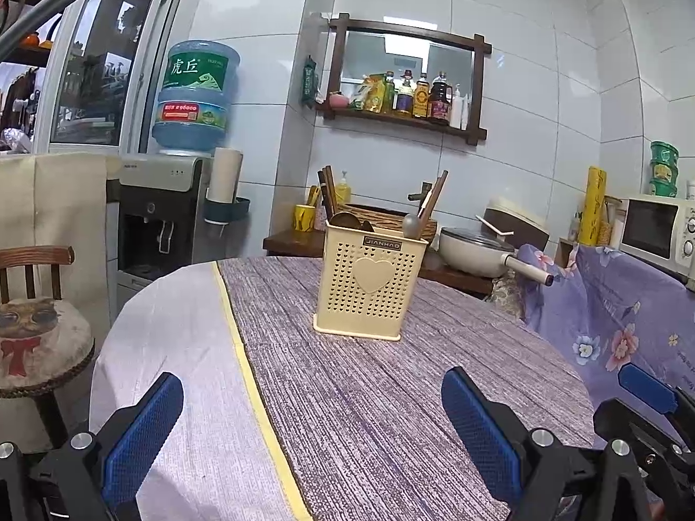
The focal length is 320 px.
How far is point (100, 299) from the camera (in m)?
0.947
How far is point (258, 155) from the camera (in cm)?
106.3
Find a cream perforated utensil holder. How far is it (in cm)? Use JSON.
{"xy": [369, 272], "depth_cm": 42.7}
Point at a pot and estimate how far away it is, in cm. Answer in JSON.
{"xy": [474, 253], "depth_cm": 91.7}
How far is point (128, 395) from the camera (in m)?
0.255
